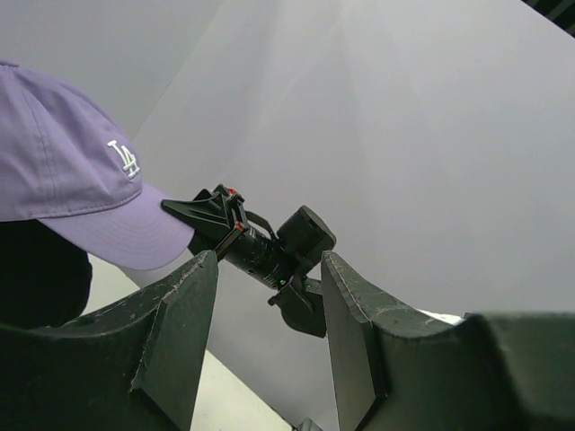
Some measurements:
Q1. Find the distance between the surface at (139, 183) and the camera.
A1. 14.1 inches

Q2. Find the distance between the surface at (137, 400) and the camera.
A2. 2.8 inches

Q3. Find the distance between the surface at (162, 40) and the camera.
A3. 29.8 inches

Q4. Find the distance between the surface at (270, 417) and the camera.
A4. 29.2 inches

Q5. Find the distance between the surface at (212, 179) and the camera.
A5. 32.1 inches

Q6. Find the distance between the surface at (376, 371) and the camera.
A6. 2.4 inches

